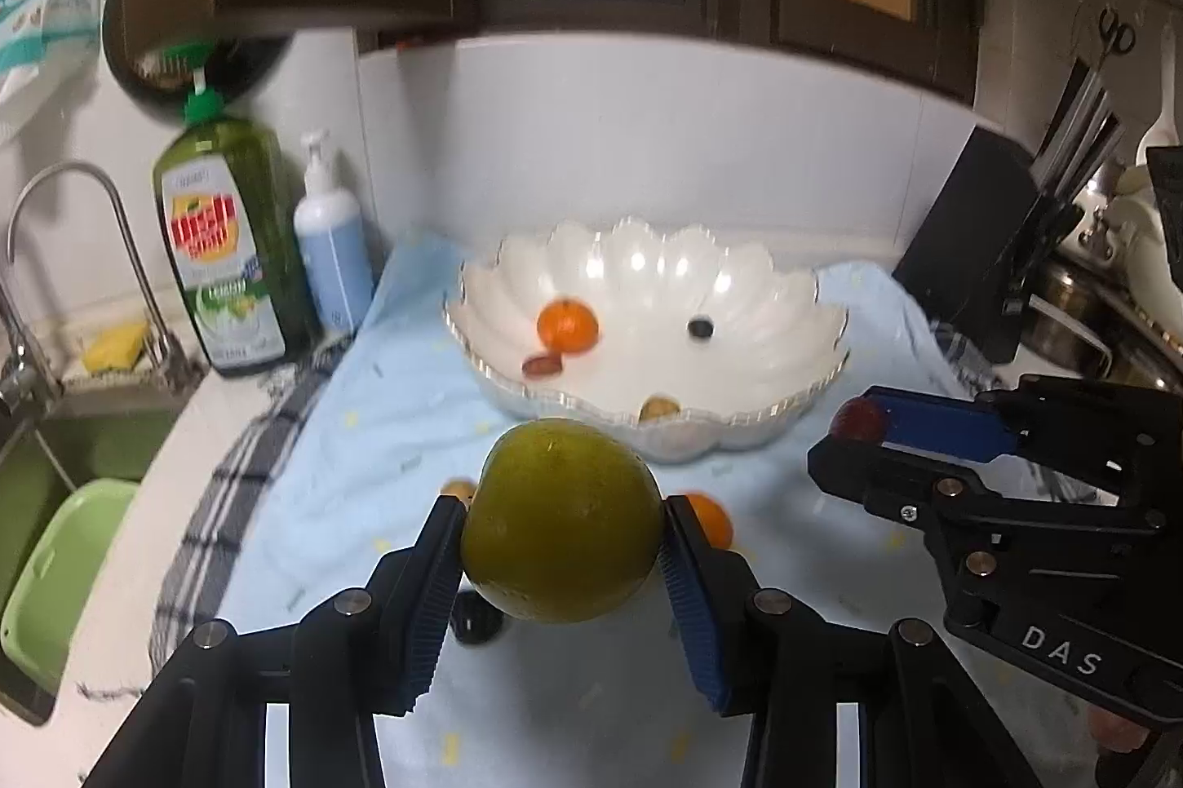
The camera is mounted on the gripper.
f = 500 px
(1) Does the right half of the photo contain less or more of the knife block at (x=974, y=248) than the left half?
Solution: More
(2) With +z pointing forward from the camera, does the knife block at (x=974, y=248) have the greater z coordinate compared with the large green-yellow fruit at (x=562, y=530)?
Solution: Yes
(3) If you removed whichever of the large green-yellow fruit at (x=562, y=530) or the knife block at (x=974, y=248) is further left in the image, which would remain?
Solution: The knife block
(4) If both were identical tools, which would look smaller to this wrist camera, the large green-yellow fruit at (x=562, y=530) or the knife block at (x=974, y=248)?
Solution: The knife block
